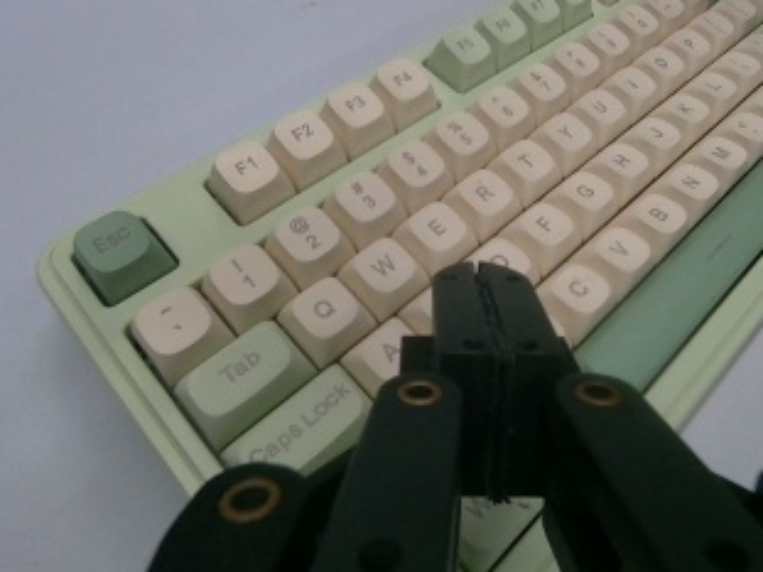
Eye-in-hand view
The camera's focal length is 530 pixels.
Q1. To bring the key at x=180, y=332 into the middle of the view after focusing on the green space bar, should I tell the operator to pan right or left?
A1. left

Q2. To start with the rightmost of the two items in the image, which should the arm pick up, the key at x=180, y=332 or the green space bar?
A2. the green space bar

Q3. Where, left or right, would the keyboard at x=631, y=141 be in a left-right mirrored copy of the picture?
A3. left

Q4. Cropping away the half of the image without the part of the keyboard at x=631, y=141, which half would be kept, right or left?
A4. right

